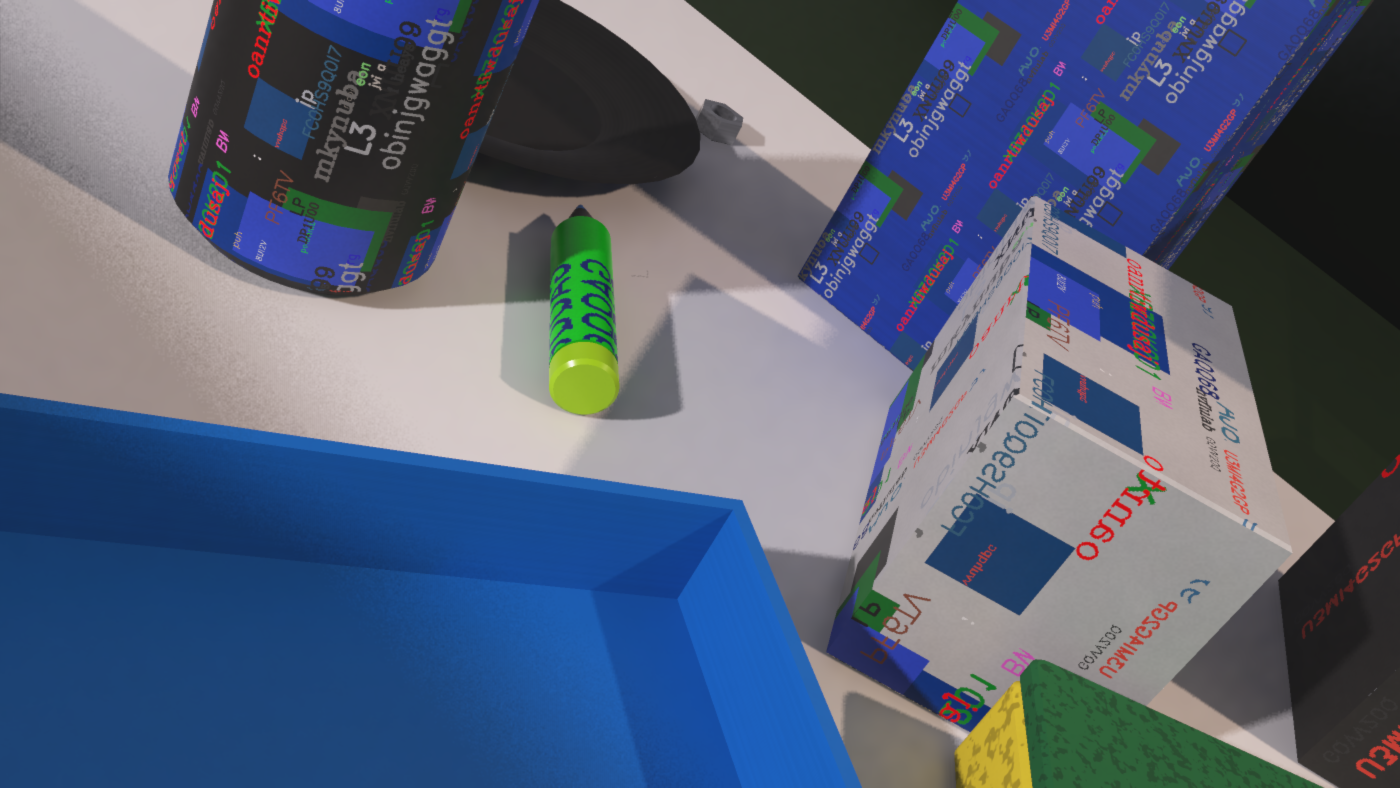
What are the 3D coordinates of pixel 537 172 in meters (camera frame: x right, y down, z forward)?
(-0.050, -0.068, 0.413)

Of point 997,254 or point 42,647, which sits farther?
point 997,254

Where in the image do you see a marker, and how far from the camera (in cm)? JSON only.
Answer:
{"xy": [582, 316], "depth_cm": 32.8}

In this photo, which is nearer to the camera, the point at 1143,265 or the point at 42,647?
the point at 42,647

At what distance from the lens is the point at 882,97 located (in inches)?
123.83

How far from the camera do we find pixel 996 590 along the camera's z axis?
0.907 ft

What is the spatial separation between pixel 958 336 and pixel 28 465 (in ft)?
0.72

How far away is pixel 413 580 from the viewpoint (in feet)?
0.83

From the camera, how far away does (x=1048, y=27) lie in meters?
0.37

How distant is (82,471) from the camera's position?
0.22m

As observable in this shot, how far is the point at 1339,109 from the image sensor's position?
3.62 metres

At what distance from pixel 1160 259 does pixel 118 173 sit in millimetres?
290

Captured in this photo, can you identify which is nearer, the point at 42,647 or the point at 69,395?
the point at 42,647

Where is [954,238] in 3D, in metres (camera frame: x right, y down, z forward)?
(0.076, -0.047, 0.401)

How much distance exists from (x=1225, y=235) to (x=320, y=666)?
3.63 metres

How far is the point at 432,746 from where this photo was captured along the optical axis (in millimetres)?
226

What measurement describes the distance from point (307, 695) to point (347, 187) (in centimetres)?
11.9

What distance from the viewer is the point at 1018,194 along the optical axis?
1.268 ft
